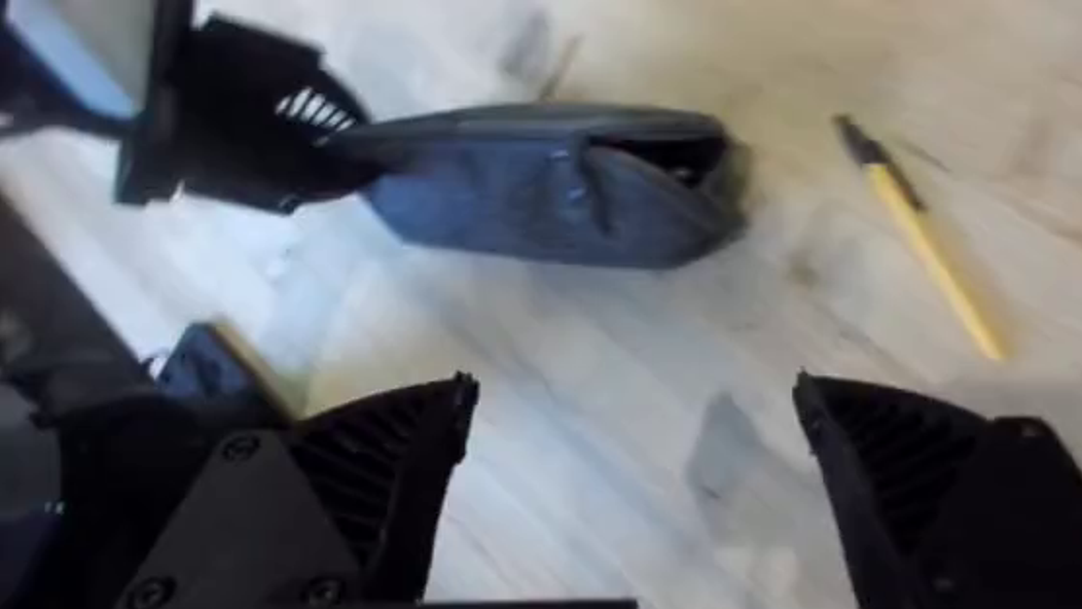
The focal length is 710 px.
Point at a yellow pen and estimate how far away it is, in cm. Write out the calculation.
Location: (923, 240)
Opposite edges: (846, 118), (1003, 355)
Size in the image = √((1003 − 846)² + (355 − 118)²) = 284 px
Physical size ≈ 14.5 cm
Depth = focal length × physical size ÷ size in the image = 710 × 14.5 ÷ 284 = 36.2 cm
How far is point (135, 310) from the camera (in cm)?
58.3
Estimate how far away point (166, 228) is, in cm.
57.5
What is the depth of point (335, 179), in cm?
37.8
